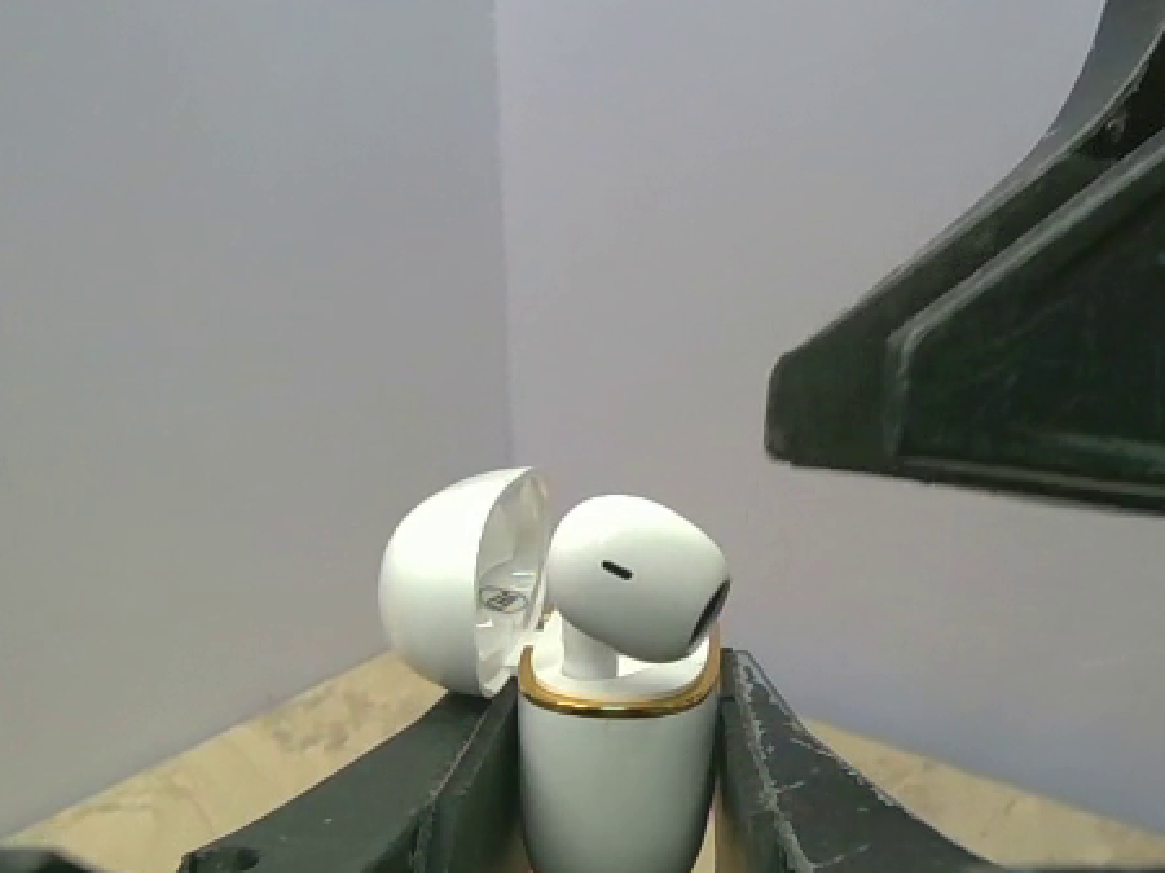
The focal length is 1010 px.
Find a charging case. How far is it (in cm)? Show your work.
Location: (617, 752)
Edge pixels: (457, 486), (693, 861)
Apparent size = sqrt((693 - 457)^2 + (861 - 486)^2) = 443 px
Real size ≈ 4.9 cm
Depth = focal length * real size / apparent size = 1010 * 4.9 / 443 = 11.2 cm
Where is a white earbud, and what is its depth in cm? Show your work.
Location: (632, 573)
Edge pixels: (549, 598), (725, 565)
Apparent size = sqrt((725 - 549)^2 + (598 - 565)^2) = 179 px
Real size ≈ 1.8 cm
Depth = focal length * real size / apparent size = 1010 * 1.8 / 179 = 10.2 cm
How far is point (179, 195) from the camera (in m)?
0.622
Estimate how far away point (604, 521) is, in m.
0.097
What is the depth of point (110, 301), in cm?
59.9
